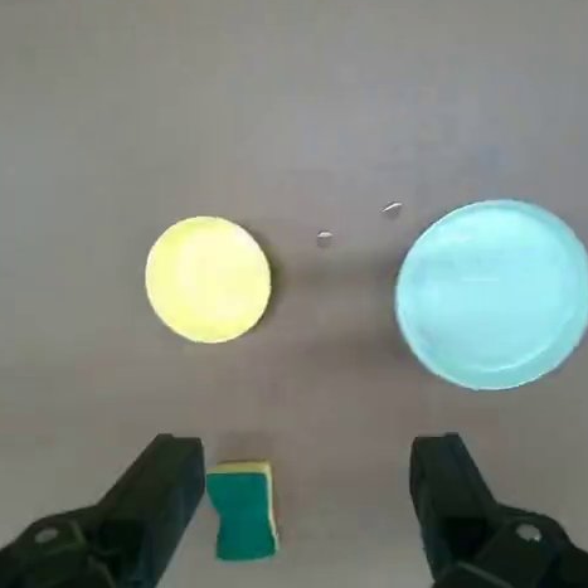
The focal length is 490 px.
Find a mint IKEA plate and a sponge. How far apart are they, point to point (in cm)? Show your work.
Mint IKEA plate: pixel (495, 294), depth: about 47.6 cm
Sponge: pixel (244, 509), depth: about 51.6 cm
Offset in the image plane: about 34.2 cm
Depth offset = 51.6 - 47.6 = 4.0 cm
Distance = sqrt(offset in the image plane^2 + depth offset^2) = sqrt(34.2^2 + 4.0^2) = 34.4 cm
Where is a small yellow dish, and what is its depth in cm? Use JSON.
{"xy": [208, 278], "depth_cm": 49.2}
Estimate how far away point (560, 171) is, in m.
0.454
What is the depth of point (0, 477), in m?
0.565
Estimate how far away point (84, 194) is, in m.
0.494
